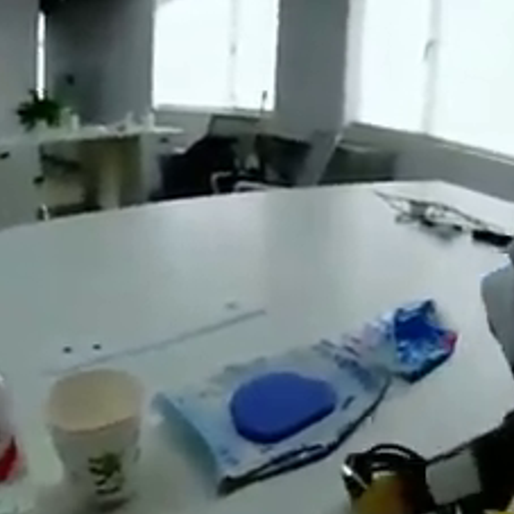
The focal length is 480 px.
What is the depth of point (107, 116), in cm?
500.8
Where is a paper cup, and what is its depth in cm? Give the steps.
Location: (96, 408)
Endpoints: (93, 370), (93, 501)
Size in pixels = 501 - 370 = 131 px
Physical size ≈ 9.3 cm
Depth = focal length × physical size / size in pixels = 480 × 9.3 / 131 = 34.1 cm
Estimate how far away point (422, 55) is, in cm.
218.4
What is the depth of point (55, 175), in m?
4.814
